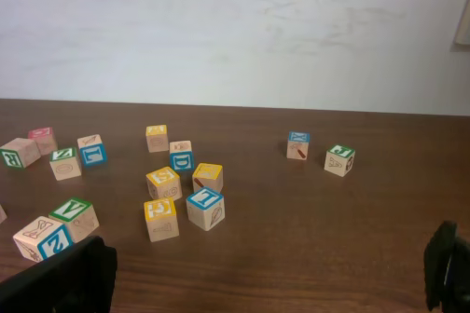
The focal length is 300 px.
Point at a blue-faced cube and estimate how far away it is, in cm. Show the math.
Position in the image: (92, 151)
Edge pixels: (89, 136), (95, 164)
Span in pixels = √((95 - 89)² + (164 - 136)²) = 29 px
True span ≈ 4.2 cm
Distance = focal length × true span / span in pixels = 300 × 4.2 / 29 = 43.4 cm
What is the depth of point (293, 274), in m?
0.283
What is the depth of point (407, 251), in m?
0.310
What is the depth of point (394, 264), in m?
0.296
